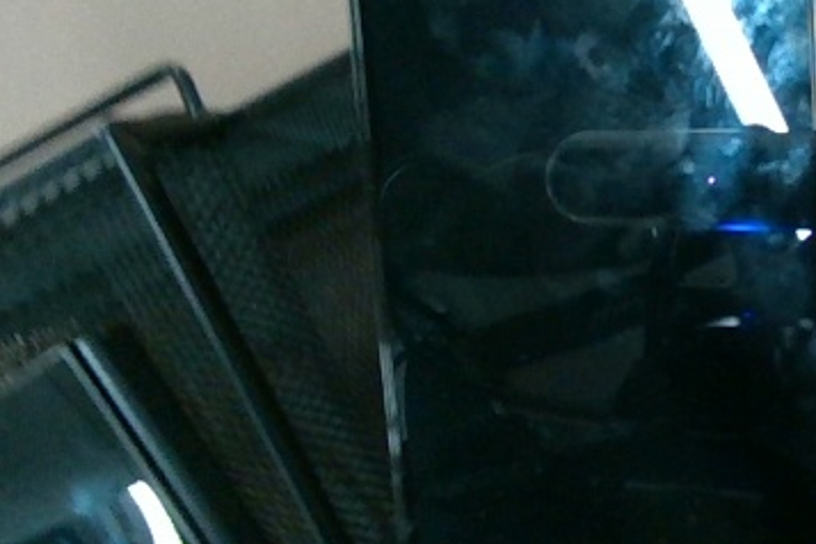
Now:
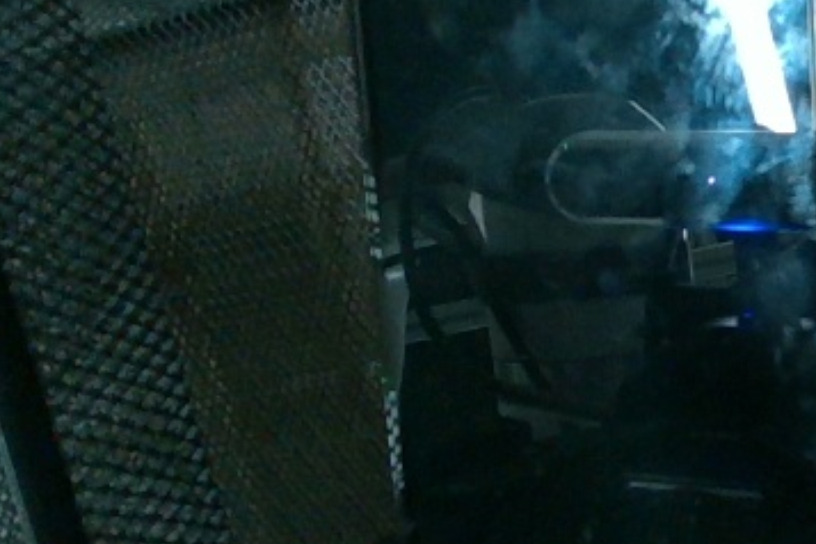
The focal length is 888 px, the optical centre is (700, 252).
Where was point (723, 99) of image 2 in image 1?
moved
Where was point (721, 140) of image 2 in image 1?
moved
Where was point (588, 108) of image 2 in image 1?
moved
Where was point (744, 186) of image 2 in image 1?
moved
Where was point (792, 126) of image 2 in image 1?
moved
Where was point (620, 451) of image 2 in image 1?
moved
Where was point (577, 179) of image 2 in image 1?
moved
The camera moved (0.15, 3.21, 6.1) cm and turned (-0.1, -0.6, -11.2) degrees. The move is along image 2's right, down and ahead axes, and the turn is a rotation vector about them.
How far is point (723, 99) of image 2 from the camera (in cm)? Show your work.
In image 1: it moved, so can't triangulate
Depth by eye: about 12.1 cm
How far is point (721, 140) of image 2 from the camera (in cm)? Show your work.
In image 1: it moved, so can't triangulate
Depth by eye: about 12.2 cm
